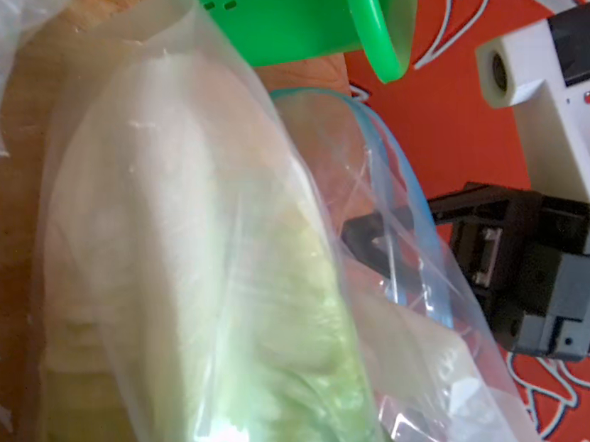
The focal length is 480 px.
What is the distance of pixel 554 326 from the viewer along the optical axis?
0.250 meters

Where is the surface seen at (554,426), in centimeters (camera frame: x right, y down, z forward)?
(30.9, 24.2, 65.6)

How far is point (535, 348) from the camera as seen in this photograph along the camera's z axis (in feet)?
0.822

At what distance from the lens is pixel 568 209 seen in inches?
9.99

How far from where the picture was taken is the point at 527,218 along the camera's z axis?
26.5 centimetres

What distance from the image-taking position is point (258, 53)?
26.1 centimetres

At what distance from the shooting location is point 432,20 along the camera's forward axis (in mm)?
656

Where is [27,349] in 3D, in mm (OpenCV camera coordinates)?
(-82, 37, 131)

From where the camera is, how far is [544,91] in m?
0.255

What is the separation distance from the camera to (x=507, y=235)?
266 millimetres

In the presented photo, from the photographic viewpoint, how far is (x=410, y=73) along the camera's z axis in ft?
2.200

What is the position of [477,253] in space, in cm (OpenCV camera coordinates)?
(9.1, 1.8, 27.9)
